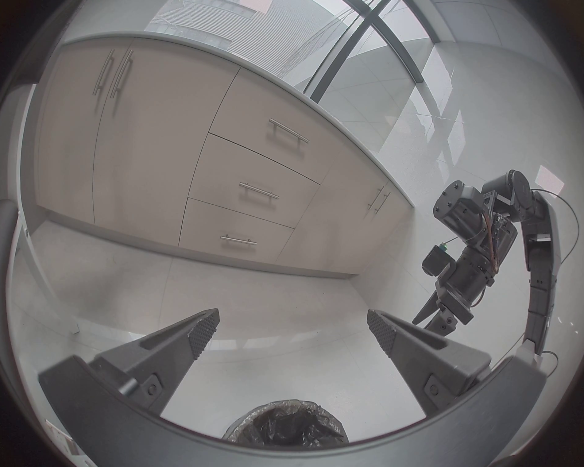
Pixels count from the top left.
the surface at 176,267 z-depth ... 59.3cm.
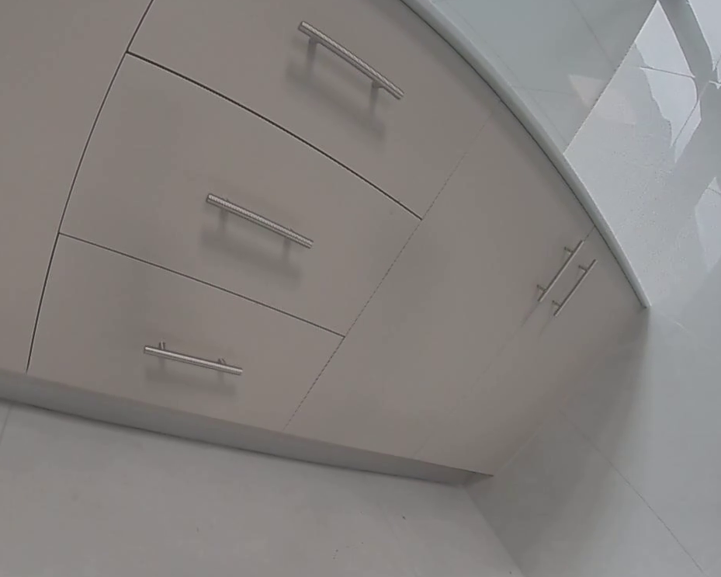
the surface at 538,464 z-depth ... 107.4cm.
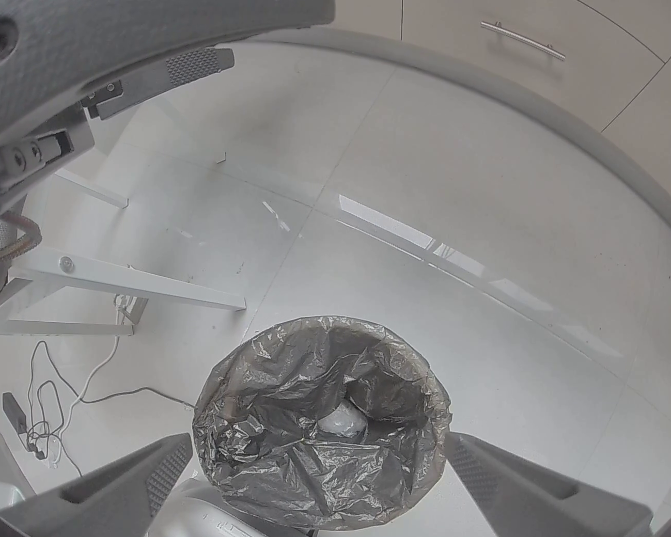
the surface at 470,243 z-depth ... 49.7cm.
